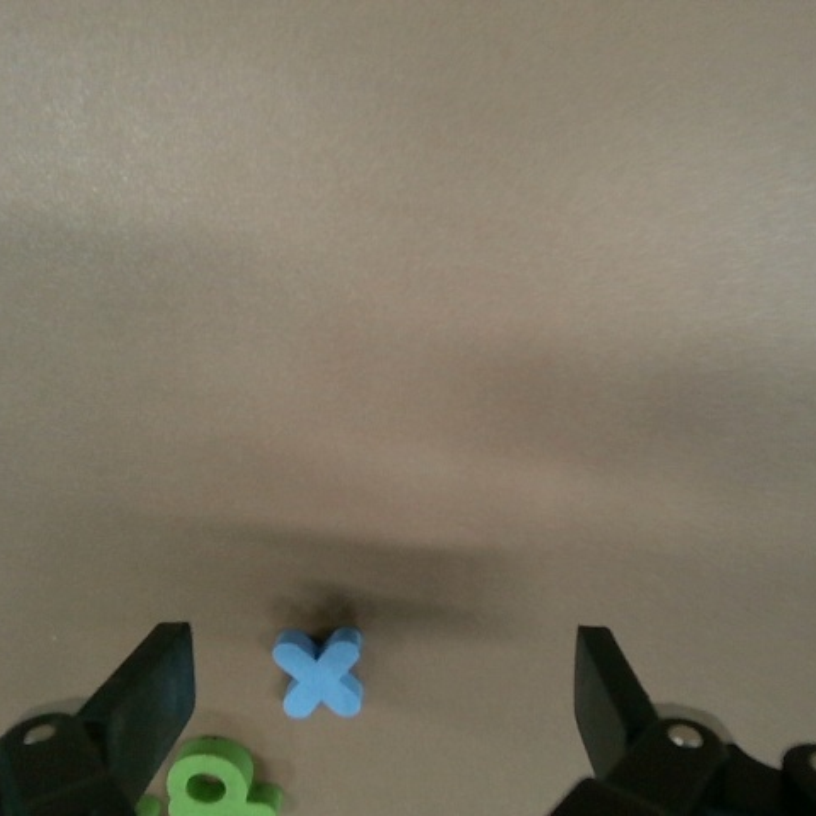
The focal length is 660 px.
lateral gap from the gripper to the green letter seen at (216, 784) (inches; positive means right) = -2
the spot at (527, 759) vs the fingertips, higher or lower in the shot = lower
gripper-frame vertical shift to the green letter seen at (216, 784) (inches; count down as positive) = 2
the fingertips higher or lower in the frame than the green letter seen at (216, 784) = higher
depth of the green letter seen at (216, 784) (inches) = 8
